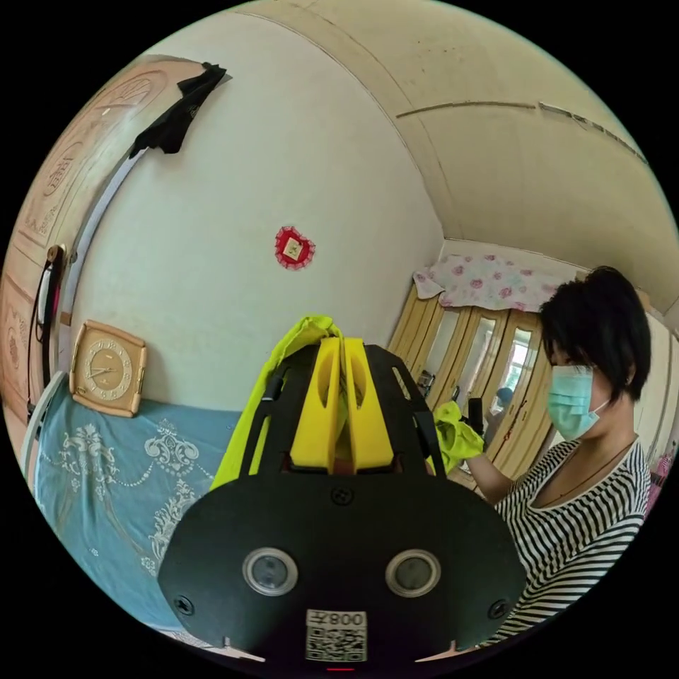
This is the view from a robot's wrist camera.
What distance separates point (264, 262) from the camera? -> 113.9 cm
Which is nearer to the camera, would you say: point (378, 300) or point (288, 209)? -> Point (288, 209)
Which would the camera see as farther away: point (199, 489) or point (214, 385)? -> Point (214, 385)
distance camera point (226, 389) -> 122.0 cm
